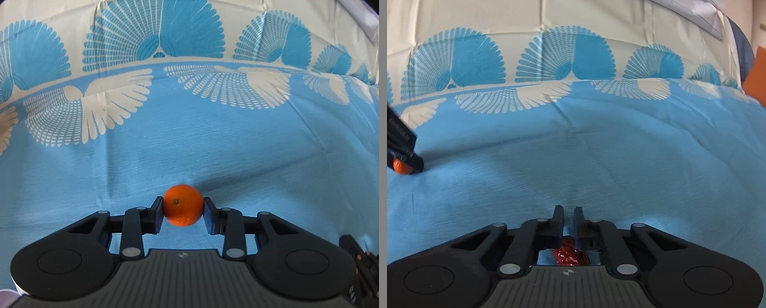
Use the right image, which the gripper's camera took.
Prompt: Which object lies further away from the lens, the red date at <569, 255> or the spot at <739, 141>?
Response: The spot at <739, 141>

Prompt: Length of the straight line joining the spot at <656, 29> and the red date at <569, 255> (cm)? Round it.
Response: 67 centimetres

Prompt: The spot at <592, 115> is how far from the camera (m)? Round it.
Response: 0.32 metres

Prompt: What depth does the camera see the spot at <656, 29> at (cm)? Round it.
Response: 52 centimetres

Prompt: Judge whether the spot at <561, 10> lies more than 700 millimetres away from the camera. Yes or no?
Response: No

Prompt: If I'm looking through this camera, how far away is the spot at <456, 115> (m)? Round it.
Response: 0.32 metres

